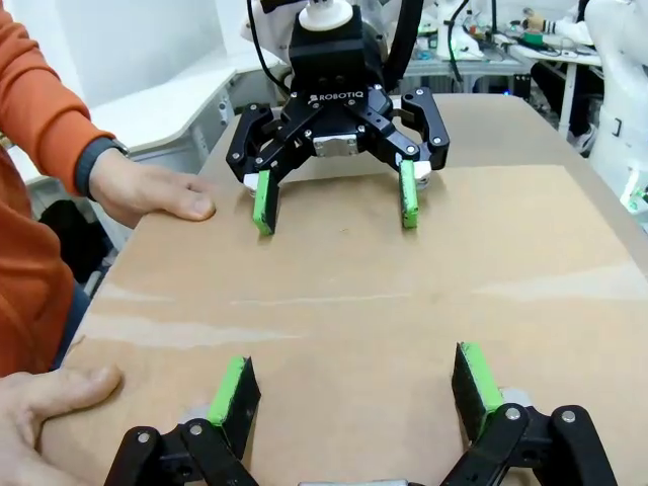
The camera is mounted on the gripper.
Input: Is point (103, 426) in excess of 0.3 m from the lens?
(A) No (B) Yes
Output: (A)
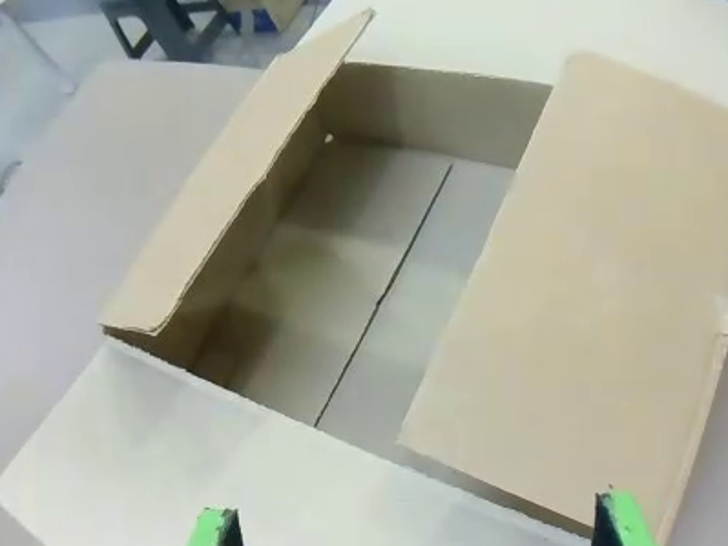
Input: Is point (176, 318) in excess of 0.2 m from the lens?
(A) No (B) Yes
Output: (B)
